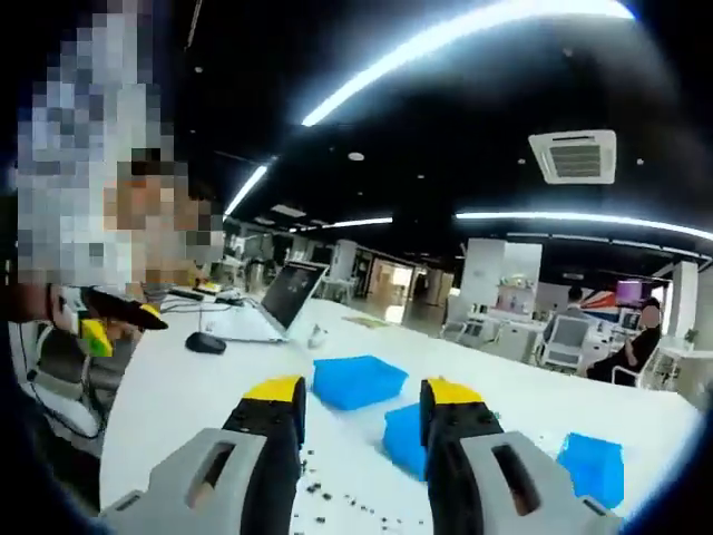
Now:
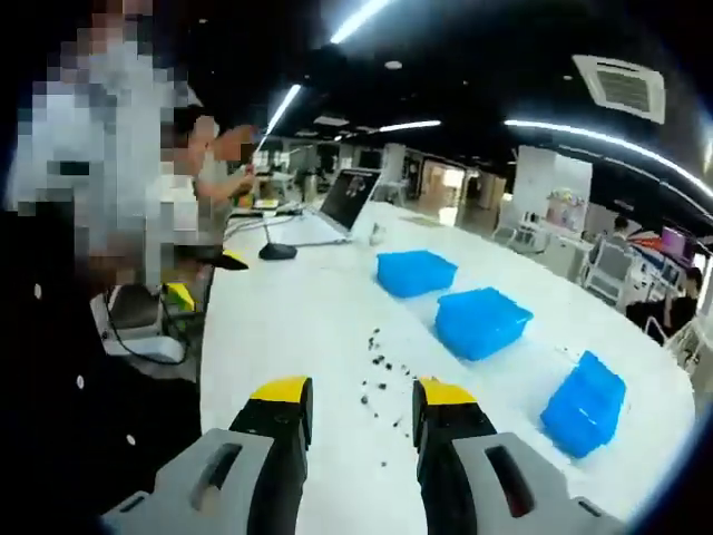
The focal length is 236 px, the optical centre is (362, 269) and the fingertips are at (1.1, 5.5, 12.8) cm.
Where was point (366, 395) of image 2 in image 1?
[300, 531]
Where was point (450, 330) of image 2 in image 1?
[401, 448]
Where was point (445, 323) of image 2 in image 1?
[394, 442]
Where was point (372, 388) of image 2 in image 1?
[308, 522]
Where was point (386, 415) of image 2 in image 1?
out of view
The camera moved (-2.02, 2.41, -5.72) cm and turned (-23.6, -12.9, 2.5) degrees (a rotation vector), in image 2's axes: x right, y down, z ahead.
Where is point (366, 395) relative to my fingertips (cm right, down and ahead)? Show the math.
Same point in image 1: (300, 531)
Lens distortion: too large to triangulate
Depth by eye ≈ 24.8 cm
Right of the camera ≈ 0.4 cm
Down from the camera ≈ 14.8 cm
From the fingertips = (right, down, depth) - fingertips = (0.4, 14.8, 24.8) - (1.1, 5.5, 12.8) = (-0.7, 9.3, 12.0) cm
If I closed now, would that point be between the fingertips? no
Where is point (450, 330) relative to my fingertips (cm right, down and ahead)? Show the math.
Same point in image 1: (401, 448)
Lens distortion: too large to triangulate
Depth by eye ≈ 34.6 cm
Right of the camera ≈ 14.0 cm
Down from the camera ≈ 9.7 cm
From the fingertips = (right, down, depth) - fingertips = (14.0, 9.7, 34.6) - (1.1, 5.5, 12.8) = (12.9, 4.2, 21.8) cm
If I closed now, would that point be between the fingertips? no
